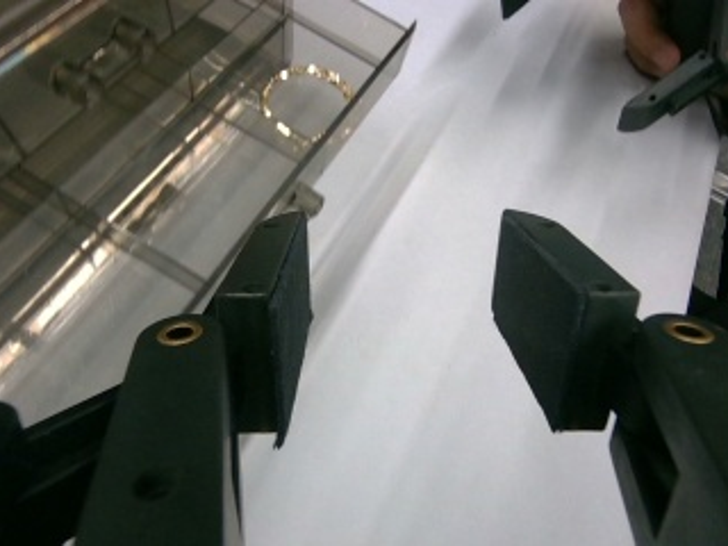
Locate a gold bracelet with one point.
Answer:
[305,96]

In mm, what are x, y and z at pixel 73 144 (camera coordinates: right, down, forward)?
(-98, -44, 168)

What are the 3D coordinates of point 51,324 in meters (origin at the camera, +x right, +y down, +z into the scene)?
(-0.128, 0.021, 0.202)

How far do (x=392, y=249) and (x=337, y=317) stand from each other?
0.148 feet

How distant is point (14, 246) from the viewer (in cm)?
16.7

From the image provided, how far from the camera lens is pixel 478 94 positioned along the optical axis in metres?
0.30

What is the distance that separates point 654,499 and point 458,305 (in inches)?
6.59

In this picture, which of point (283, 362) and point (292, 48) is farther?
point (292, 48)

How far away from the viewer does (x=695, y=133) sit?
311 millimetres

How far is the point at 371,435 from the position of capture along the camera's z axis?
20.2 cm

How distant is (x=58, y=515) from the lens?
0.214 feet

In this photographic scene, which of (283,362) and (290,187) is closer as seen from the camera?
(283,362)

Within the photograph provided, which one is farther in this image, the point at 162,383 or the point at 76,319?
the point at 76,319

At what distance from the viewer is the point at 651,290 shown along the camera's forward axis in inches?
9.99

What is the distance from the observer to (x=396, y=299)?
0.756 feet

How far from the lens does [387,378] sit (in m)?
0.21

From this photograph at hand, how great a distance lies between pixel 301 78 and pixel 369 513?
0.23 m

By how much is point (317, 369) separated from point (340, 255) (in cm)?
5.6
